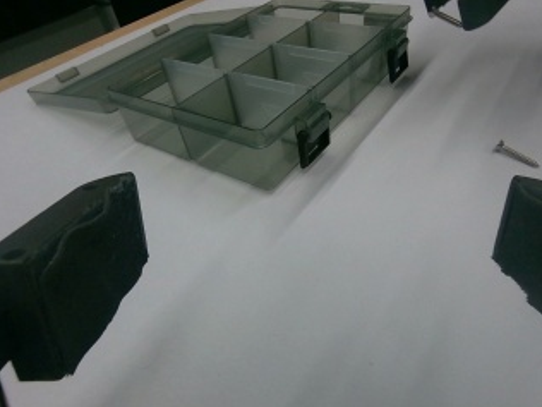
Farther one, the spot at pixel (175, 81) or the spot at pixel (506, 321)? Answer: spot at pixel (175, 81)
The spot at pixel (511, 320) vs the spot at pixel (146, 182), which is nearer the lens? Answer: spot at pixel (511, 320)
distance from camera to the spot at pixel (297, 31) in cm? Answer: 28.2
